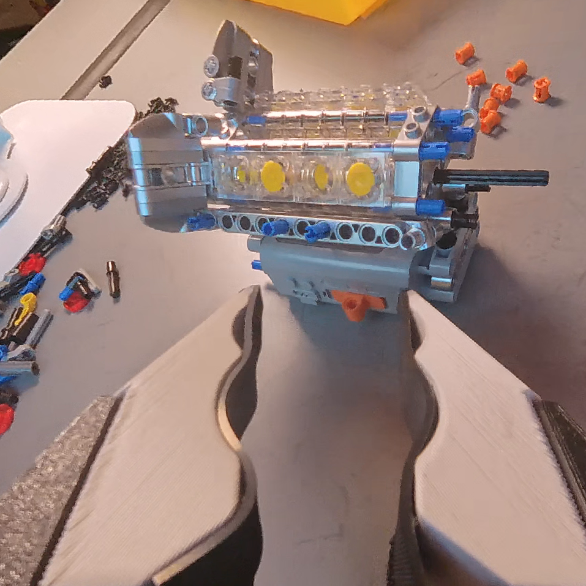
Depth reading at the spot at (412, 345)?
About 11.6 cm.

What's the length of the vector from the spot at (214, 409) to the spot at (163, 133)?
Approximately 11.5 cm.

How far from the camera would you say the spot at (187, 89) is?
Estimated at 37.6 cm.

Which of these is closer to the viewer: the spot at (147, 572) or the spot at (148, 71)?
Closer: the spot at (147, 572)

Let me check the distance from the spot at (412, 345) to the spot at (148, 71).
I'd say 37.2 cm.

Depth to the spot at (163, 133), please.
Estimated at 17.6 cm.

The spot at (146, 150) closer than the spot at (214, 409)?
no

